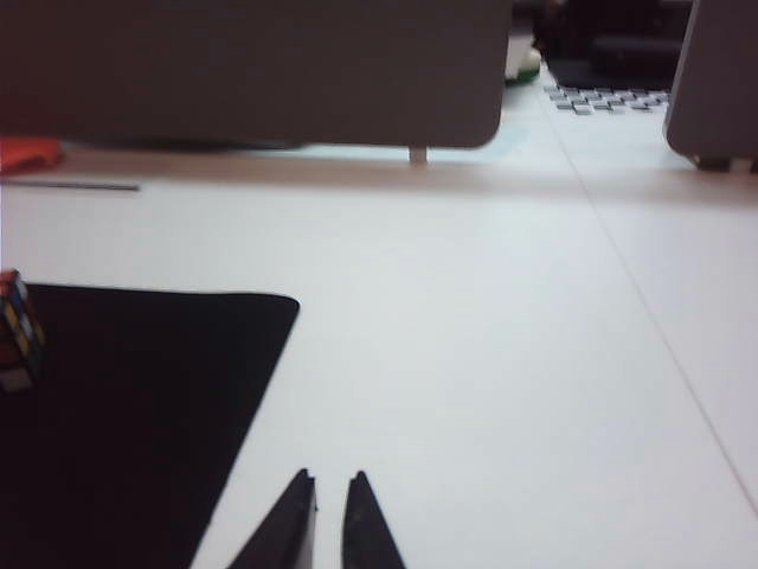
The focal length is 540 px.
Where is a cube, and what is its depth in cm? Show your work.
Location: (21, 337)
Edges: (22, 282), (22, 390)
Size in the image = 390 - 282 = 108 px
Real size ≈ 7.1 cm
Depth = focal length * real size / size in the image = 540 * 7.1 / 108 = 35.5 cm
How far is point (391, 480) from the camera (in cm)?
28.6
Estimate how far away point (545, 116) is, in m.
0.907
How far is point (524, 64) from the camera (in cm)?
107.1
